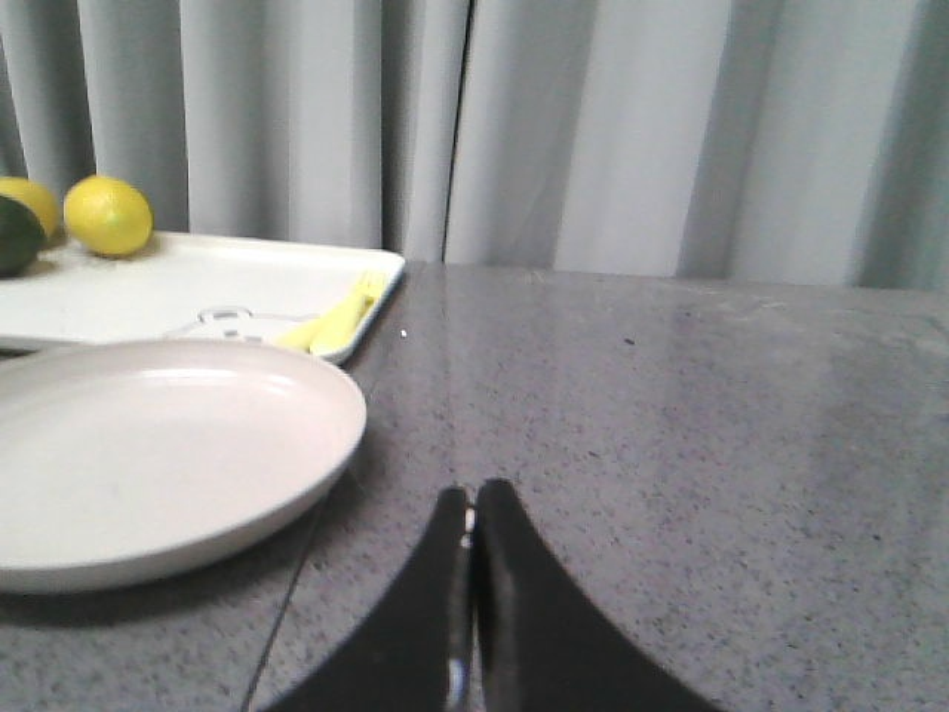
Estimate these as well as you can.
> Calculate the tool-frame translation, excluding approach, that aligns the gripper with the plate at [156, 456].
147 mm to the left, 98 mm down.
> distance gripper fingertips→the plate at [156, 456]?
Approx. 268 mm.
